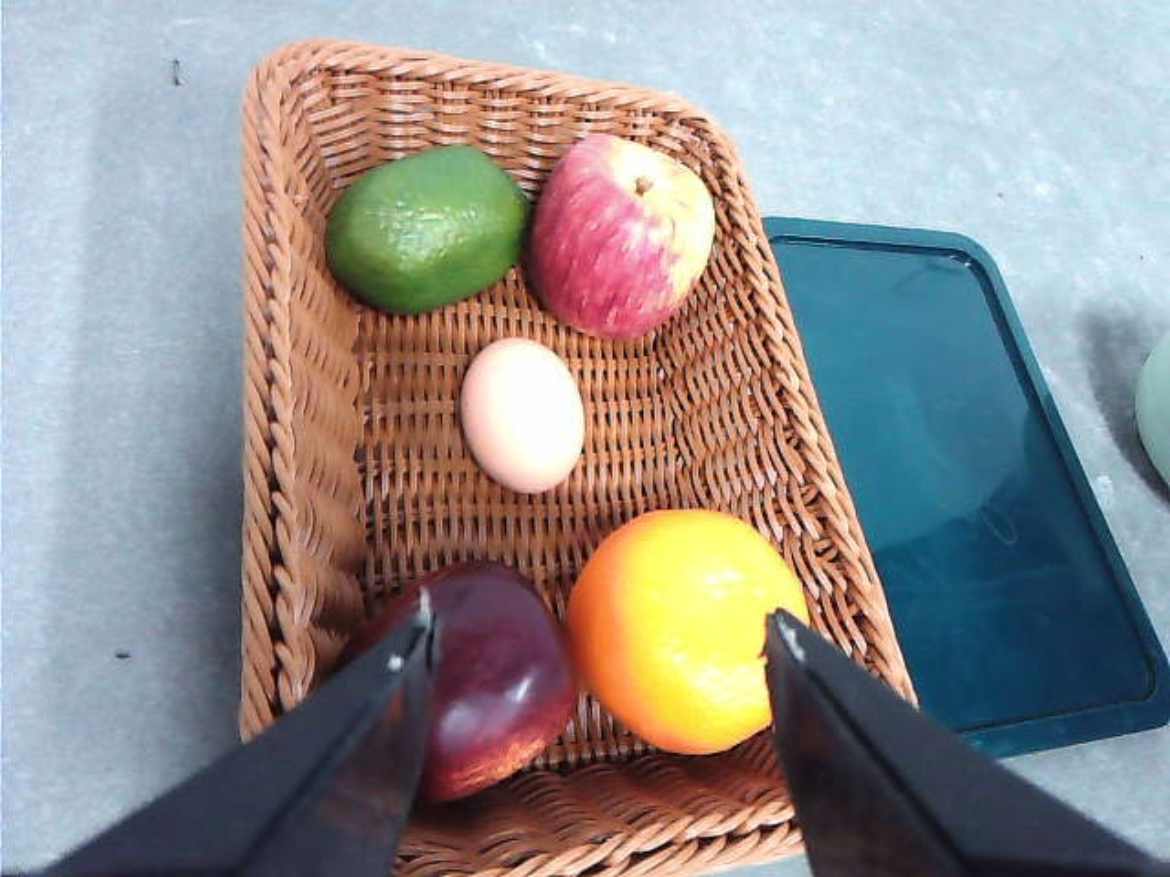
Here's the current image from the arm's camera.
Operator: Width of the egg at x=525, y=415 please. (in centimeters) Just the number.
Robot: 4.4
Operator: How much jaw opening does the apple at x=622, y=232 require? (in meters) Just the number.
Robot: 0.069
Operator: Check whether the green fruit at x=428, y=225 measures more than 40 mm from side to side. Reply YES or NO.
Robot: YES
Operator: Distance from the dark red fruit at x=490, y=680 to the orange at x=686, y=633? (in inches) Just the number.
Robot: 2.4
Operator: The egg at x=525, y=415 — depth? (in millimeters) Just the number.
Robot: 290
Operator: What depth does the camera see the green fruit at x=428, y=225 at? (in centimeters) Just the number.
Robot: 29.4
